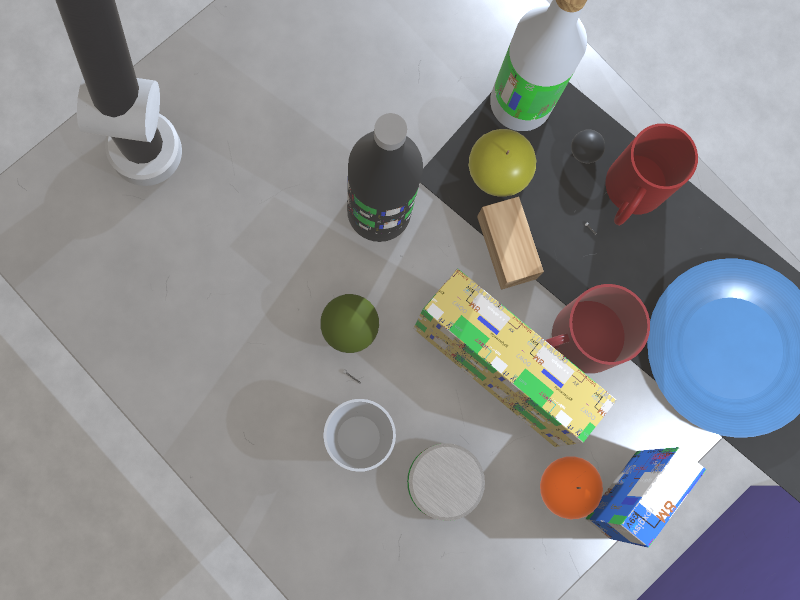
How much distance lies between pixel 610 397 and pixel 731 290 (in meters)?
0.267

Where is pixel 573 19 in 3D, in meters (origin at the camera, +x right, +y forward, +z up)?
(0.167, 1.035, 0.271)

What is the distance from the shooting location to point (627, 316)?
122.5cm

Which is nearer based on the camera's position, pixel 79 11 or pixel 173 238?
pixel 79 11

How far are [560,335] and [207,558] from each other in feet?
3.700

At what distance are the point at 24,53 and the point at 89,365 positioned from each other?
3.940ft

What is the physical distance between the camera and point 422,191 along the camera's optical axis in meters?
1.276

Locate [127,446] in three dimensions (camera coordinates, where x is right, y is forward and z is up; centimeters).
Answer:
(-52.6, 207.3, -28.3)

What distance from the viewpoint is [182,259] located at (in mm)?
1247

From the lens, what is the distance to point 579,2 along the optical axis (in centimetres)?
100.0

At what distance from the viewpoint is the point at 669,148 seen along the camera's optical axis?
1.234 metres

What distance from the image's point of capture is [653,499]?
107.4 centimetres

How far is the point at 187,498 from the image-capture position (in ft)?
6.768

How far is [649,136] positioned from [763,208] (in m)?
1.108

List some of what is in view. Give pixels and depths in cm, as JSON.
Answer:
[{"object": "block", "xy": [510, 243], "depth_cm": 122.0}, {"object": "mug", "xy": [657, 164], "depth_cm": 128.9}]

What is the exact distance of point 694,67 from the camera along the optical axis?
2.264 meters

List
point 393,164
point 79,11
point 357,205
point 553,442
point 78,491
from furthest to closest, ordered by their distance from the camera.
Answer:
point 78,491
point 553,442
point 357,205
point 393,164
point 79,11

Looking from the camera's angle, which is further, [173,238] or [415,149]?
[173,238]
